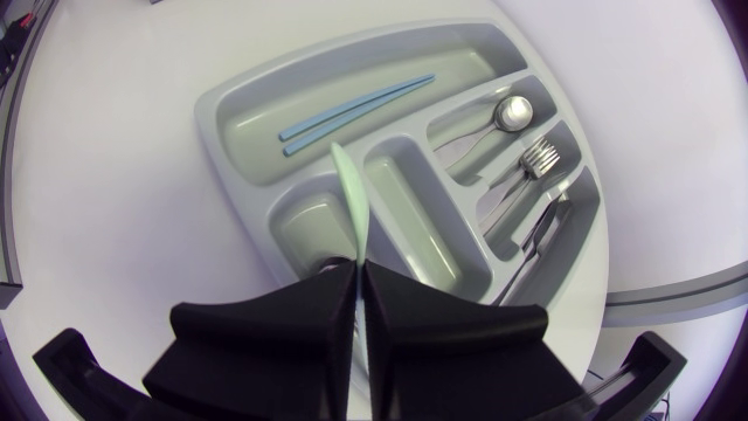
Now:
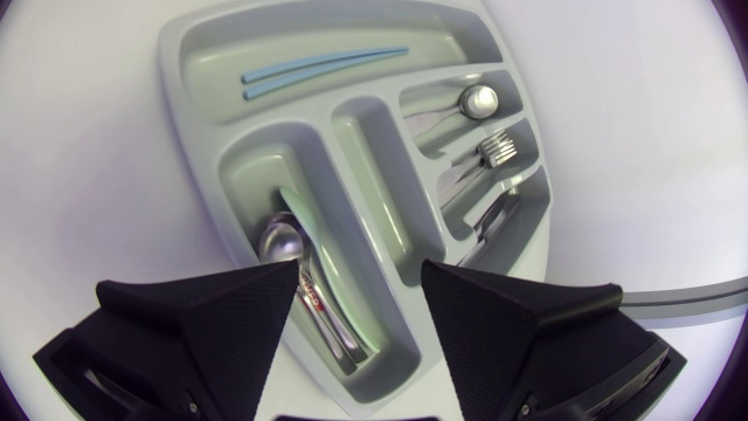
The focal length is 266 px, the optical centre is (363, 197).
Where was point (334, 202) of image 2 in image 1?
[379, 242]
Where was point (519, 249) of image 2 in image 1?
[573, 256]
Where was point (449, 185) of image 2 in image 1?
[494, 206]
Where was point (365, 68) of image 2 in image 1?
[394, 105]
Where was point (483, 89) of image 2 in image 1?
[514, 100]
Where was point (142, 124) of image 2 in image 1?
[194, 188]
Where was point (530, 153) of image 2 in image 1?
[572, 156]
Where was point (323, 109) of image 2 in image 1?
[355, 157]
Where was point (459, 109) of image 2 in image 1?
[495, 125]
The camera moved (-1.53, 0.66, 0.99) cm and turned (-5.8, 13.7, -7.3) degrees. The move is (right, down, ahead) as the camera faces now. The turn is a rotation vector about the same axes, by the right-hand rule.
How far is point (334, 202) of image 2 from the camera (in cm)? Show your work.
Same point in image 1: (379, 242)
Lens distortion: small
With the camera's turn undone = (379, 242) rotated by (5.8, -13.7, 7.3) degrees = (311, 213)
Disparity in x = 311 - 334 = -23 px
Pixels from centre = 311 - 363 = -52 px
Depth = (focal length · move right - pixels from centre · move ahead) / disparity = (266 · (-1.53) - (-52) · 0.99) / (-23) = (-406.98 - (-51.48)) / (-23) = -355.5 / (-23) = 15.5 cm
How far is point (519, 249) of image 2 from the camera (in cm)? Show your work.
Same point in image 1: (573, 256)
Lens distortion: too large to triangulate
Estimated depth ≈ 24.4 cm
